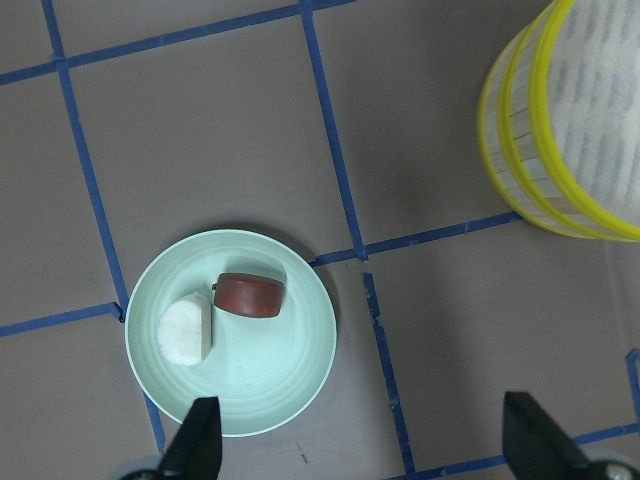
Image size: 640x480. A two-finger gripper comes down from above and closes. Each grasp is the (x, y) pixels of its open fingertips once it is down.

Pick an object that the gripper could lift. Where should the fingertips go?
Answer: [[147, 309], [234, 339]]

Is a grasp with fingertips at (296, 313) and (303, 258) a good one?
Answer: No

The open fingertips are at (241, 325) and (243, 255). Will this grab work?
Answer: Yes

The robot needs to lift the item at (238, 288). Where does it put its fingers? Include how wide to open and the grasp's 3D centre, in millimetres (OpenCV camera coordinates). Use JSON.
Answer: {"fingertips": [[247, 320], [254, 262]], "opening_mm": 57, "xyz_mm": [-69, 48, 448]}

